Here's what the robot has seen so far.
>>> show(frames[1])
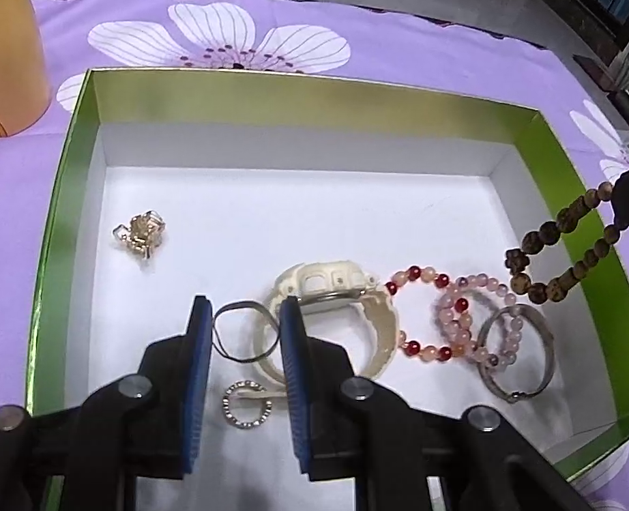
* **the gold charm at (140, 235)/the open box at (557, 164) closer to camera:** The gold charm.
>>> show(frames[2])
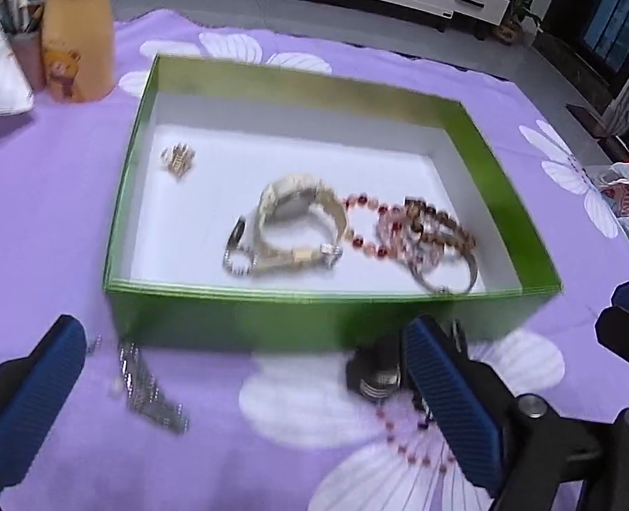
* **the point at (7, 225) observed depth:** 9 inches.
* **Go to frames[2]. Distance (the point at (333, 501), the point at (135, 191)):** 9 inches.
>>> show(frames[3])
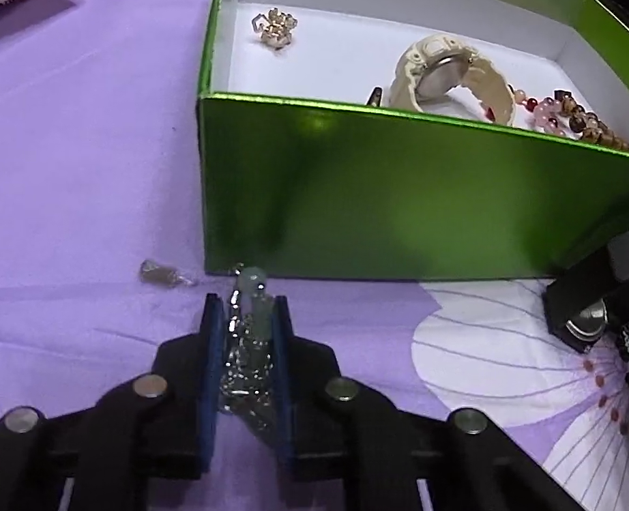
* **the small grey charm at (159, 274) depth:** 5 inches.
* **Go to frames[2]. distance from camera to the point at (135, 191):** 10 inches.
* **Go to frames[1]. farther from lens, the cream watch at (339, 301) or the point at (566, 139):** The point at (566, 139).
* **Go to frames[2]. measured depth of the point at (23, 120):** 11 inches.
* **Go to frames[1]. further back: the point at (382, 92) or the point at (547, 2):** The point at (547, 2).
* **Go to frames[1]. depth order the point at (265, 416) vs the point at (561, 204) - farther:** The point at (561, 204).
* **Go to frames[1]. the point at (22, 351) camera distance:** 6 inches.
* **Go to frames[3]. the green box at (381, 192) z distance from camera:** 4 inches.
